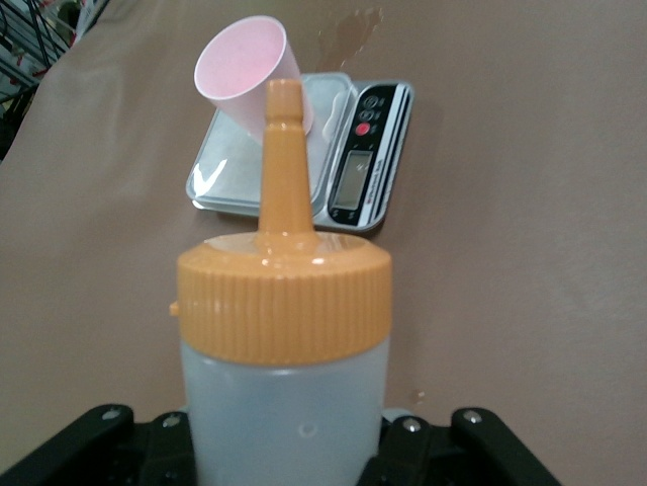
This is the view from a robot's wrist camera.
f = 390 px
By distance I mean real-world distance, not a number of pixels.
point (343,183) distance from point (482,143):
12.2 cm
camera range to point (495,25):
36.5 cm
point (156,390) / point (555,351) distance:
33.1 cm
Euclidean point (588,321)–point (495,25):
27.9 cm
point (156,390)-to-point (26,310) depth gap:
10.4 cm
